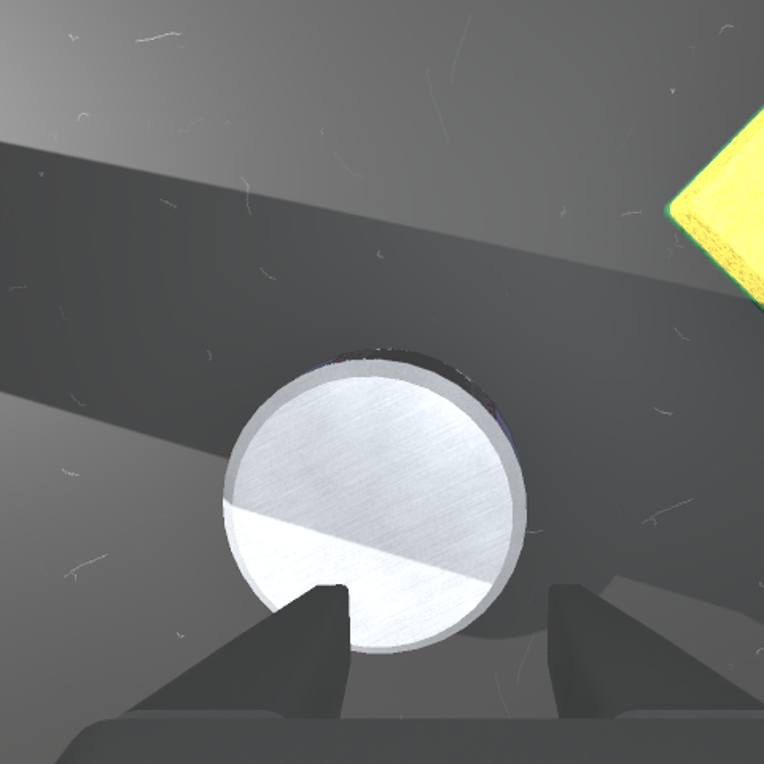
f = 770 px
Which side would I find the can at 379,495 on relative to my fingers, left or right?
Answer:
left
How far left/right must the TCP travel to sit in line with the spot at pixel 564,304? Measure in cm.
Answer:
3.5 centimetres to the right
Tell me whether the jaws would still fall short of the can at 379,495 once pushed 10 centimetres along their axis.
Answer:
no
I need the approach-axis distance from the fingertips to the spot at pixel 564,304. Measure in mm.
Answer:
96 millimetres
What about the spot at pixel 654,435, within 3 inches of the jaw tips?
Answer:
no
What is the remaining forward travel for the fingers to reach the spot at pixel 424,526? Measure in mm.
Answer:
61 millimetres
